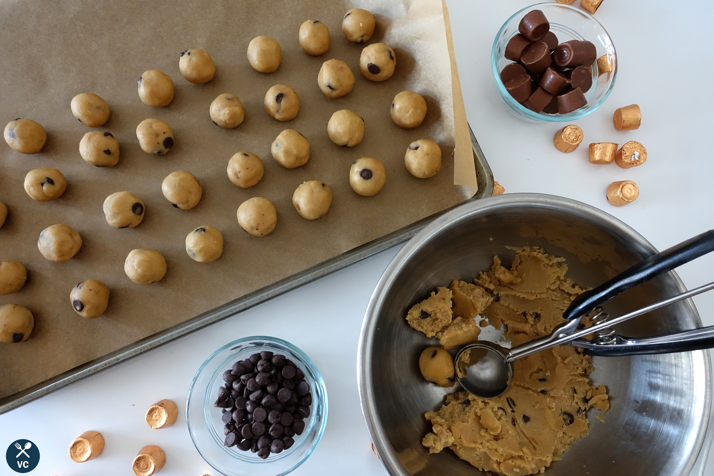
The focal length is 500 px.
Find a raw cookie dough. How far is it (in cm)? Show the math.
Pixel: (59, 243)
Opposite edges: (37, 245), (81, 240)
Size in pixels = √((81 - 37)² + (245 - 240)²) = 44 px
Real size ≈ 3.0 cm
Distance = focal length · real size / size in pixels = 500 · 3.0 / 44 = 34.1 cm
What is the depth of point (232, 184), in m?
0.359
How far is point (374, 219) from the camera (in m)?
0.351
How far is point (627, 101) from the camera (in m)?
0.377
